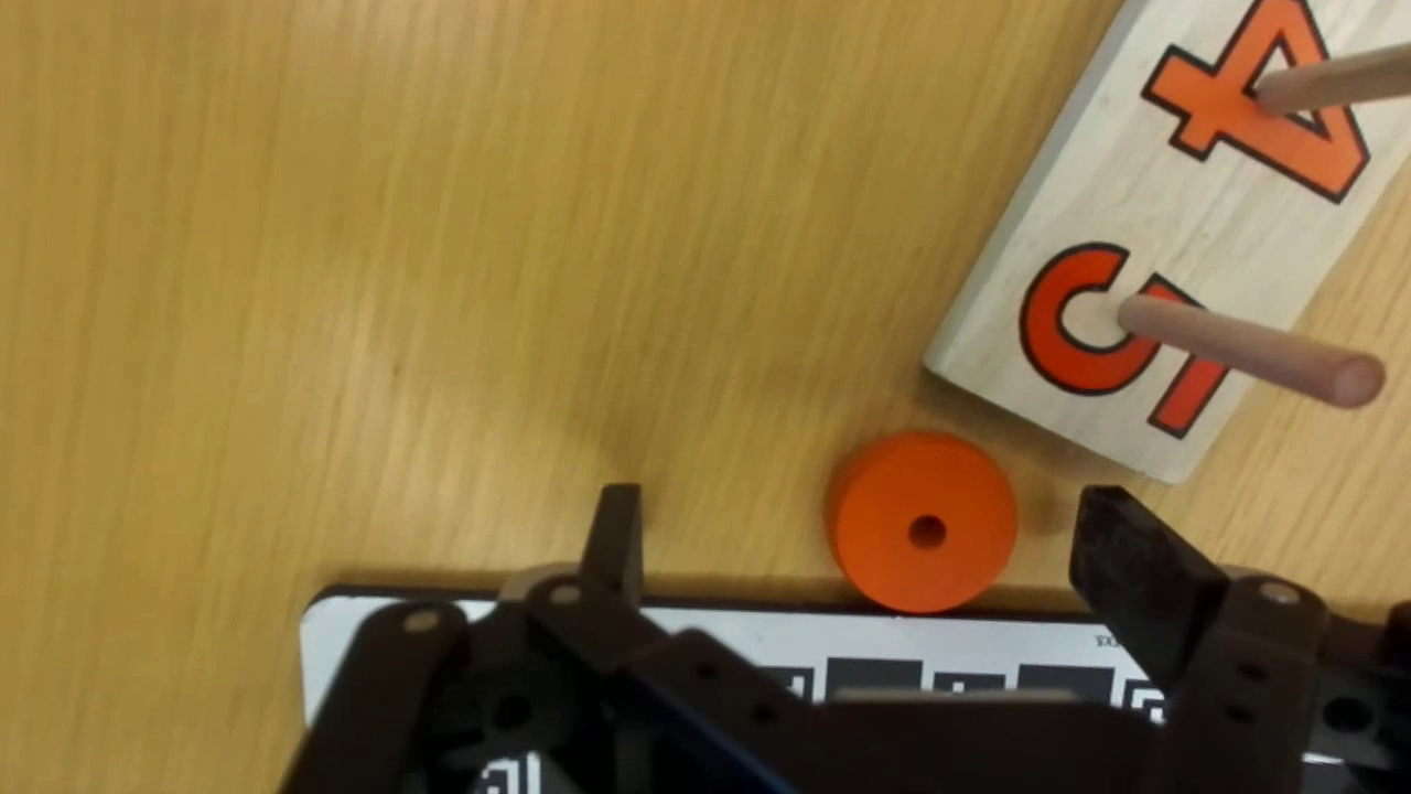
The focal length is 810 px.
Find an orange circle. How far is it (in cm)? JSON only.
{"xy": [908, 496], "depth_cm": 15.5}
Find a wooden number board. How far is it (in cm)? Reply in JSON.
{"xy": [1167, 243], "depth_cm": 14.0}
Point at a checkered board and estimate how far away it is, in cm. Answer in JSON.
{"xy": [760, 629], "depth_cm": 16.8}
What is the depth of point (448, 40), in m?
0.141
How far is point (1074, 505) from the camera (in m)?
0.166
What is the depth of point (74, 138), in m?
0.145
